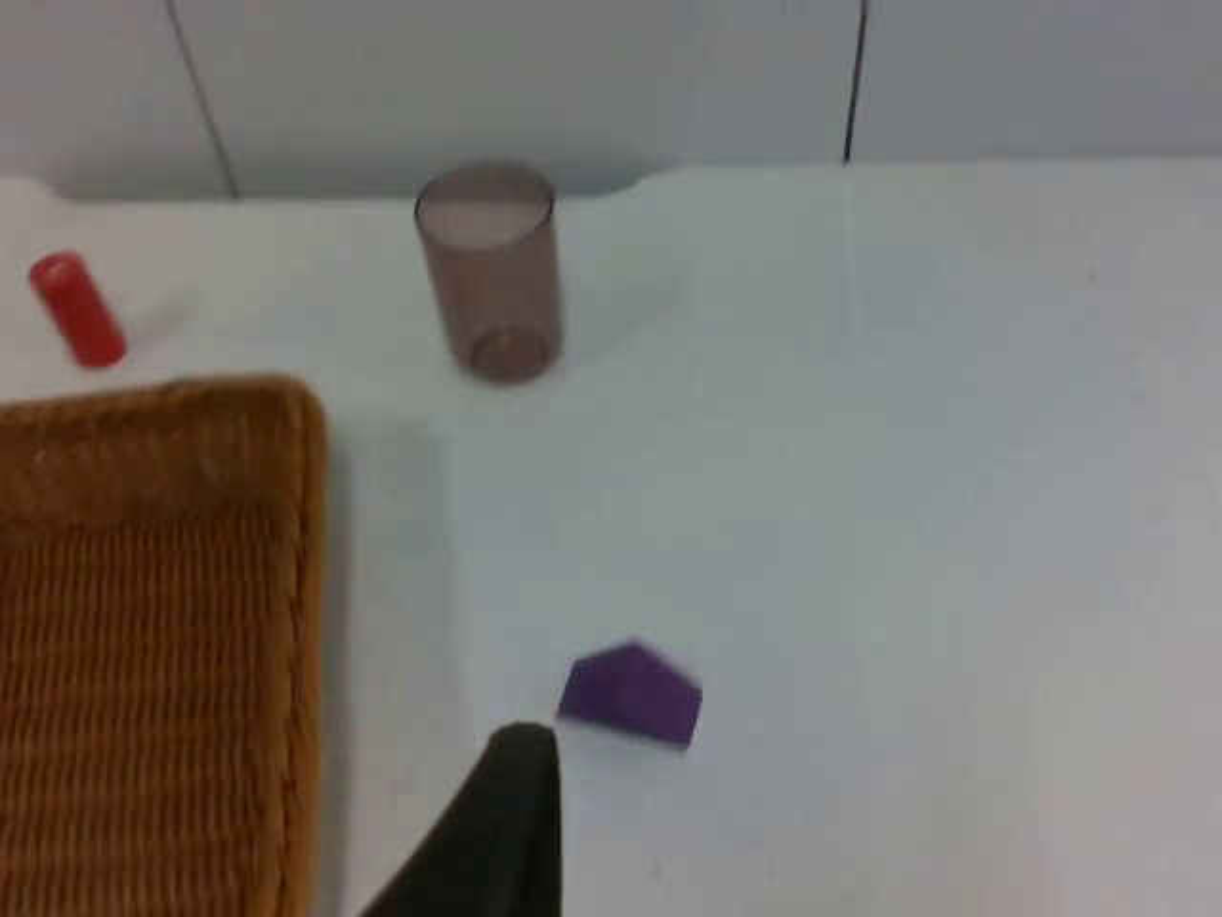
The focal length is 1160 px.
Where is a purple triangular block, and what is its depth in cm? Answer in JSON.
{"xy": [632, 692], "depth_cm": 46.7}
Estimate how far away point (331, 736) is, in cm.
49.6
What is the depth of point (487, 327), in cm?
58.9
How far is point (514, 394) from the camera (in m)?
0.63
